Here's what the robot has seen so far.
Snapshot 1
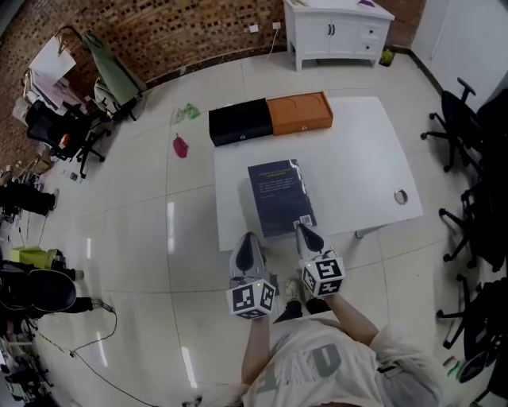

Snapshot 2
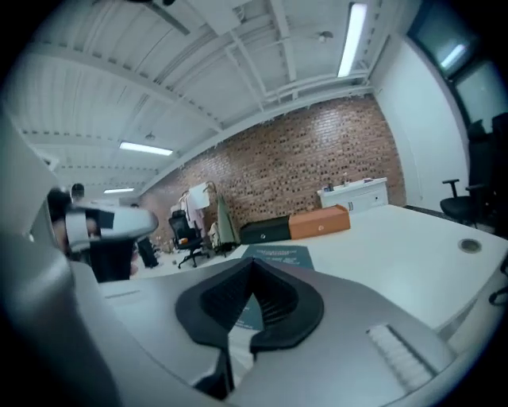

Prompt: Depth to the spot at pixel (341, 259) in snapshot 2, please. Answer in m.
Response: ~0.22 meters

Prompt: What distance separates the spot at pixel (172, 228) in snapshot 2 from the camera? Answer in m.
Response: ~2.18 meters

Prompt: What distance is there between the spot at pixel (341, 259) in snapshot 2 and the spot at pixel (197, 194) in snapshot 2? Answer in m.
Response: ~2.58 meters

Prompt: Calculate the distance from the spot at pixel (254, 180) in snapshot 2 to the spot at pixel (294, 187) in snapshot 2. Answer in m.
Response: ~0.78 meters

